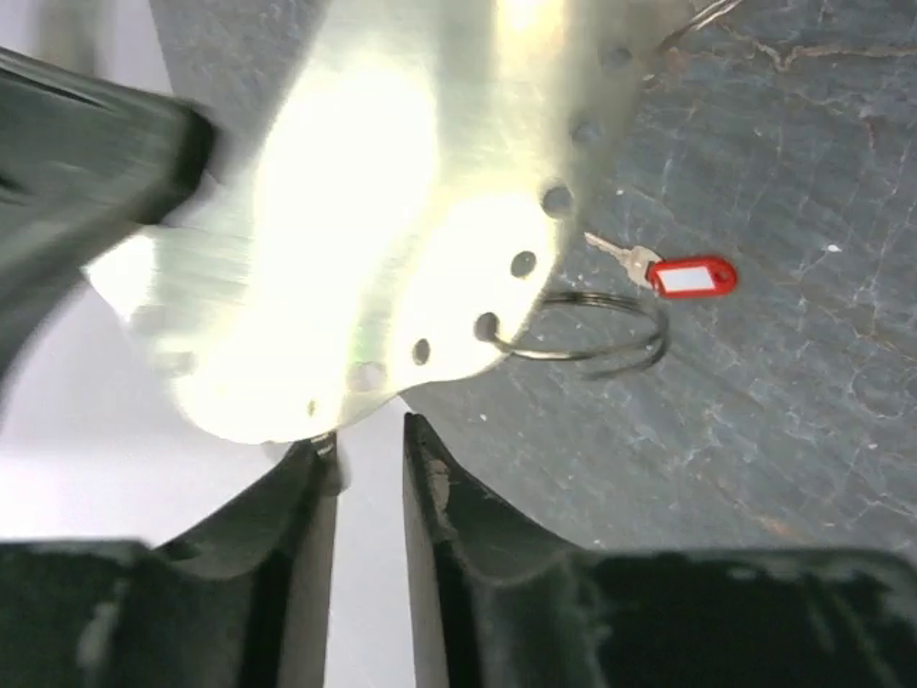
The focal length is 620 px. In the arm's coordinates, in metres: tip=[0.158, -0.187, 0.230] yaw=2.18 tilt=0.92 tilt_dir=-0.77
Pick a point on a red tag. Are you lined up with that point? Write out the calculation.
Red tag: at (691, 278)
Going straight down, the gripper lands at: (854, 68)
Gap right in the image ≈ -0.003 m
Gap up in the image ≈ -0.121 m
Image right, in the arm's axes = (cos(yaw), sin(yaw)) = (cos(2.18), sin(2.18)) = (-0.572, 0.820)
Image up, in the arm's axes = (-sin(yaw), cos(yaw)) = (-0.820, -0.572)
Move = gap right × image right + gap up × image up = -0.003 × (-0.572, 0.820) + (-0.121) × (-0.820, -0.572) = (0.101, 0.067) m
New position = tip + move = (0.158, -0.187) + (0.101, 0.067) = (0.259, -0.120) m
Distance to move = √(0.101² + 0.067²) = 0.121 m
Lined up (within 0.02 m)? 0.121 ≥ 0.02, so no
